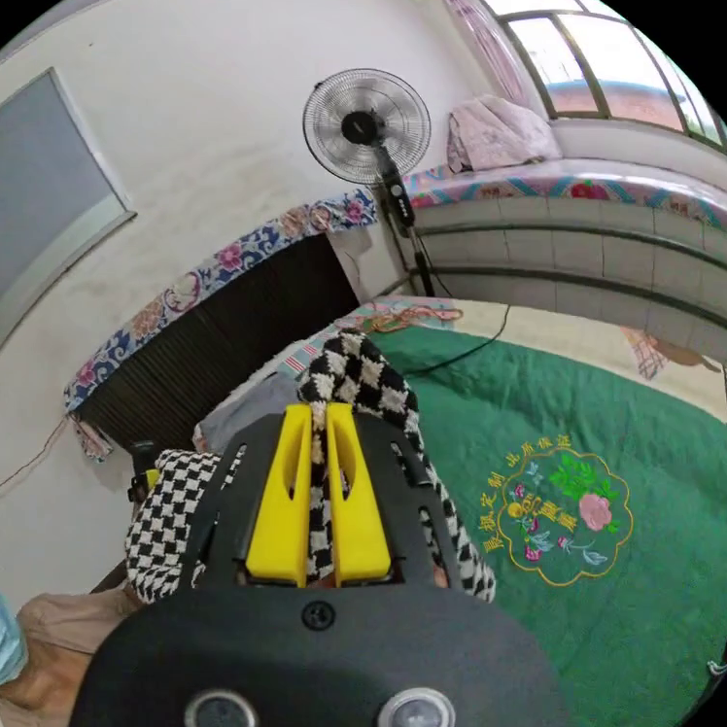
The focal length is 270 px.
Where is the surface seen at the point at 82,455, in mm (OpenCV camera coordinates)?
(-1511, 429, 906)

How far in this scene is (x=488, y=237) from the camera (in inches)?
52.91

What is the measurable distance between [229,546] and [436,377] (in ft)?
2.691

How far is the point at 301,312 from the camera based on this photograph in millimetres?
1395

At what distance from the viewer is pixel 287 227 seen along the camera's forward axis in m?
1.261

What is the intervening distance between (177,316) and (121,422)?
590mm

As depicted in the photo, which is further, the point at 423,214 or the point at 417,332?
the point at 423,214

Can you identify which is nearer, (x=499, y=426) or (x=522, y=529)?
(x=522, y=529)

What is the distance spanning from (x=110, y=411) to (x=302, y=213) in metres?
1.362

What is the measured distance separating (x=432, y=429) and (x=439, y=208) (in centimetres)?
129.9

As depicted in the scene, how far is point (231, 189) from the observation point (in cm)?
116.2

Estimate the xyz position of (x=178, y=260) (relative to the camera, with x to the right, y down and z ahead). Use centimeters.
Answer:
(-86.5, -53.4, 109.6)

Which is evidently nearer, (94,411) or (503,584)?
(503,584)

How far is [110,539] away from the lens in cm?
99.9

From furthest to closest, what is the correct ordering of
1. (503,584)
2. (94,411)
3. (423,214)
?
1. (423,214)
2. (94,411)
3. (503,584)

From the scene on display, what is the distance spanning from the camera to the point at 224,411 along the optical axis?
0.970 metres

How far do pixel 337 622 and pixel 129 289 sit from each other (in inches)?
59.17

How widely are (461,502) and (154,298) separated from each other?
57.21 inches

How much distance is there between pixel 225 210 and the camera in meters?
1.171

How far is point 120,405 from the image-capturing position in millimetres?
945

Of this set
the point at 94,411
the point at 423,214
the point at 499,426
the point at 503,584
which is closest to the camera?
the point at 503,584

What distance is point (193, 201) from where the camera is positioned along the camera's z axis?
1.072 meters

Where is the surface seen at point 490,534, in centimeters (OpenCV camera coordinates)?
(24.4, 29.7, 41.2)
